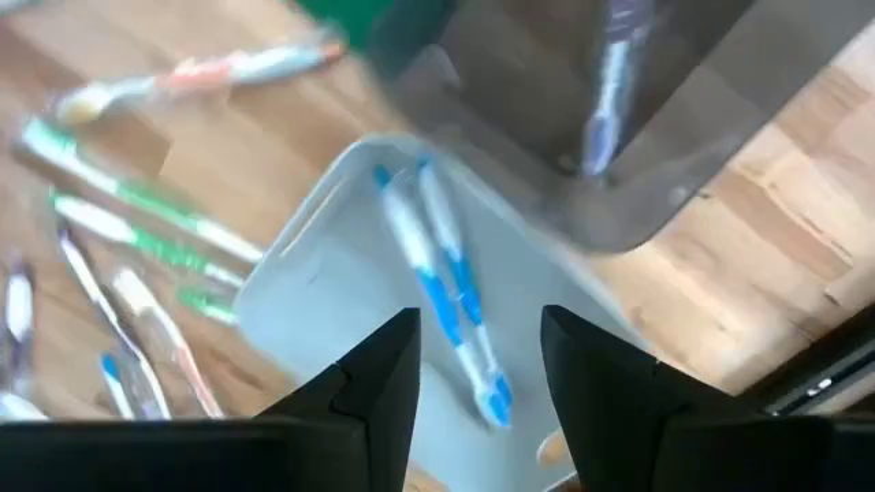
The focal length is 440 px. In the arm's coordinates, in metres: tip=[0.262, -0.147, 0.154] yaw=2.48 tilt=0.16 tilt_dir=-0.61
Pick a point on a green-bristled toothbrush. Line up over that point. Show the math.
Green-bristled toothbrush: pixel (49, 142)
Spot straight below the gripper: (510, 179)
Offset right in the image: about -0.300 m
Offset up in the image: about 0.015 m
Image right, in the arm's axes = (cos(yaw), sin(yaw)) = (cos(2.48), sin(2.48)) = (-0.789, 0.614)
Image up, in the arm's axes = (-sin(yaw), cos(yaw)) = (-0.614, -0.789)
Move = offset right * image right + offset up * image up = -0.300 * (-0.789, 0.614) + 0.015 * (-0.614, -0.789) = (0.227, -0.196) m
Goal = tip + move = (0.262, -0.147) + (0.227, -0.196) = (0.489, -0.343) m
Length of the move = sqrt(0.227^2 + (-0.196)^2) = 0.300 m
Lined up before moving (within 0.02 m)? 0.300 >= 0.02, so no
